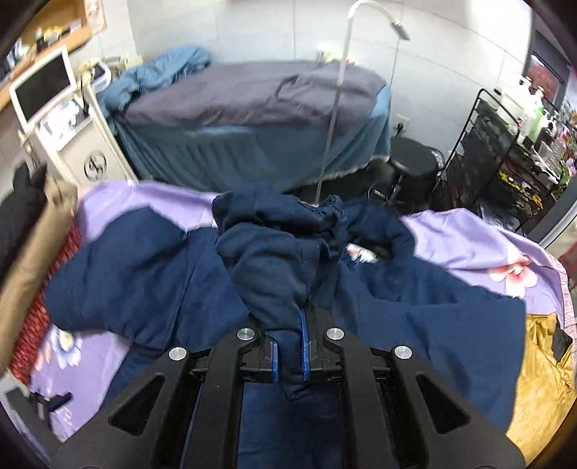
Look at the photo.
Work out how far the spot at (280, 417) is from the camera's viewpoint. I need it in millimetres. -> 168 mm
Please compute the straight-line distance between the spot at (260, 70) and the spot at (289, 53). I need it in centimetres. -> 30.7 cm
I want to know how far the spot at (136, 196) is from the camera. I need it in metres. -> 0.518 m
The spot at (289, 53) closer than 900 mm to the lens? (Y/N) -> N
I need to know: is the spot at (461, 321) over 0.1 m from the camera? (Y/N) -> Y
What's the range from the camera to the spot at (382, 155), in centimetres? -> 87.0 cm
